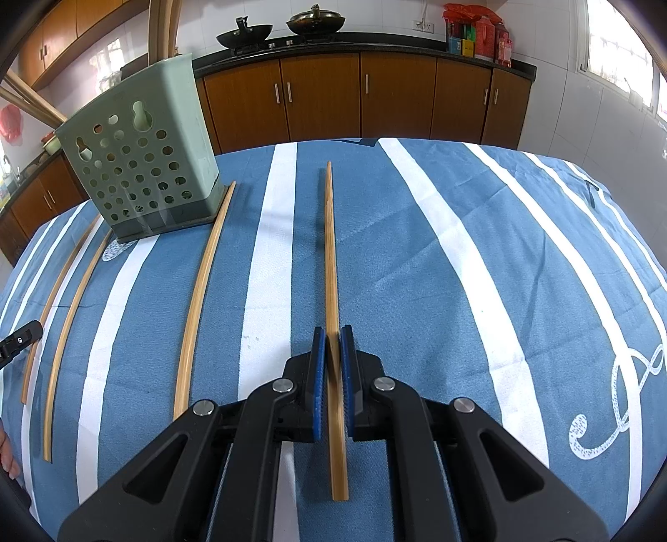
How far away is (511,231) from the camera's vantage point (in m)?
0.181

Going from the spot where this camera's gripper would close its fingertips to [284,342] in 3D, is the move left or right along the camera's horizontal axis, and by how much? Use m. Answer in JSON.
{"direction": "left", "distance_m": 0.027}

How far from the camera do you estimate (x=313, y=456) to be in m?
0.093

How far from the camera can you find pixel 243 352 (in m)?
0.127

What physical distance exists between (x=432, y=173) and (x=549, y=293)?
0.544ft

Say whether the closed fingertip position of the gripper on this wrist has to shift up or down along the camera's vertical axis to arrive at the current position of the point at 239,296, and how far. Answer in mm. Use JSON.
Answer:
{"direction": "up", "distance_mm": 21}

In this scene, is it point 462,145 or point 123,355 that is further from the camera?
point 462,145

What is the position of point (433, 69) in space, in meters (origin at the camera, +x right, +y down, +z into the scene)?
(0.523, -1.051, 0.957)

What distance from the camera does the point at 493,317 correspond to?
13.2 centimetres

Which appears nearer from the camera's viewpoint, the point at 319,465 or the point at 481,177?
the point at 319,465

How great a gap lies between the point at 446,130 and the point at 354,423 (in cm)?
161.4

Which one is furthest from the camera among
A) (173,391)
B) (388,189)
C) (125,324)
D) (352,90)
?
(352,90)

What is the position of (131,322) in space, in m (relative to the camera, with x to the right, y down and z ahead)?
(-0.143, 0.037, 0.139)

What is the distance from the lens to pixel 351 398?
0.070m

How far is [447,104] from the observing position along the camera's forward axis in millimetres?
1117

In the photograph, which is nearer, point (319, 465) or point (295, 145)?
point (319, 465)

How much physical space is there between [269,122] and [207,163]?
3.811ft

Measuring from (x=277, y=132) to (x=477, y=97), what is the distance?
1.175 meters

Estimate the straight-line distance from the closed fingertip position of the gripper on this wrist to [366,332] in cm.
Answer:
1.7

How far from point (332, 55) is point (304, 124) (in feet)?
1.326

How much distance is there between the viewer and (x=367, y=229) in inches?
7.33

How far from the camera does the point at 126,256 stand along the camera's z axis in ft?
0.603

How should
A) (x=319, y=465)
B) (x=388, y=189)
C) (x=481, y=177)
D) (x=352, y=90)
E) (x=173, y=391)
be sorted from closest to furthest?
(x=319, y=465) → (x=173, y=391) → (x=388, y=189) → (x=481, y=177) → (x=352, y=90)

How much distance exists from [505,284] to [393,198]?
0.117 m

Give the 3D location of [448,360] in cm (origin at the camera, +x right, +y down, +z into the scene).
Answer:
(6.0, 4.6, 11.8)

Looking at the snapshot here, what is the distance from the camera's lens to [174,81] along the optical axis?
11.2 cm

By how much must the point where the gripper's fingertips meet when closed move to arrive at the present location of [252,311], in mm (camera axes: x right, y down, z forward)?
(-49, -13, 15)
